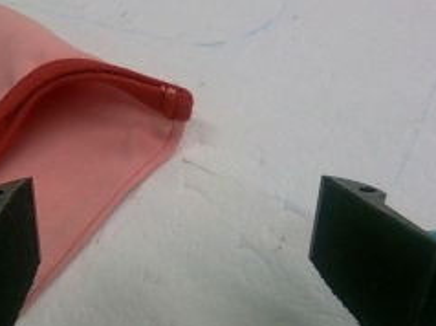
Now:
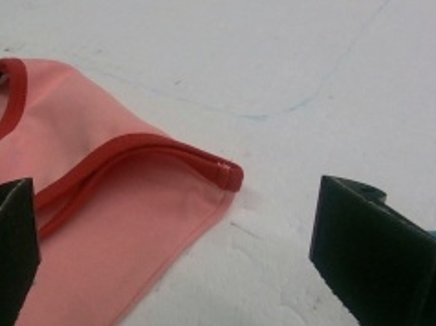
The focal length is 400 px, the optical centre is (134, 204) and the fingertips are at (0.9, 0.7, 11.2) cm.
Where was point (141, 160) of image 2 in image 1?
[74, 89]
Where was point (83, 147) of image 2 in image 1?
[7, 80]
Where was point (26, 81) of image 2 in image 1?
out of view
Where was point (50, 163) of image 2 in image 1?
out of view
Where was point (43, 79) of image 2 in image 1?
out of view
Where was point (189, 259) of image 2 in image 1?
[134, 203]
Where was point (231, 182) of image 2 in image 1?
[179, 109]
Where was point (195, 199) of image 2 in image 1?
[140, 134]
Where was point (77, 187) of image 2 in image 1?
[2, 127]
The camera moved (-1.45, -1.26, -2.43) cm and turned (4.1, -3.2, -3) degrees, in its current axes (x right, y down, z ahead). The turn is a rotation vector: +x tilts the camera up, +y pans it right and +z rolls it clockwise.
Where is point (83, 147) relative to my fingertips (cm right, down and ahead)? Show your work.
Match in image 1: (7, 80)
Lens distortion: small
Without the rotation = (7, 80) rotated by (-4.1, 3.2, 3) degrees = (39, 107)
Disparity in x = 39 - 83 = -44 px
Pixels from centre = 39 - 134 = -95 px
Depth = (focal length · move right - pixels from centre · move ahead) / disparity = (400 · (-1.45) - (-95) · (-2.43)) / (-44) = (-580 - 230.85) / (-44) = -810.85 / (-44) = 18.4 cm
Right of the camera = (x - centre x) · depth / focal length = (83 - 134) · 18.4 / 400 = -2.3 cm
Down from the camera = (y - centre y) · depth / focal length = (147 - 204) · 18.4 / 400 = -2.6 cm
From the fingertips = (right, down, depth) - fingertips = (-2.3, -2.6, 18.4) - (0.9, 0.7, 11.2) = (-3.2, -3.3, 7.2) cm
Between the fingers? no
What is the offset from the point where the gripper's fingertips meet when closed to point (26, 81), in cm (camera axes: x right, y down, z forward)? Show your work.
Match in image 1: out of view, so can't triangulate
Depth ≈ 22.9 cm
Right of the camera = (x - centre x) · depth / focal length = (26 - 134) · 22.9 / 400 = -6.2 cm
Down from the camera = (y - centre y) · depth / focal length = (81 - 204) · 22.9 / 400 = -7.0 cm
From the fingertips = (right, down, depth) - fingertips = (-6.2, -7.0, 22.9) - (0.9, 0.7, 11.2) = (-7.1, -7.7, 11.7) cm
Between the fingers? no
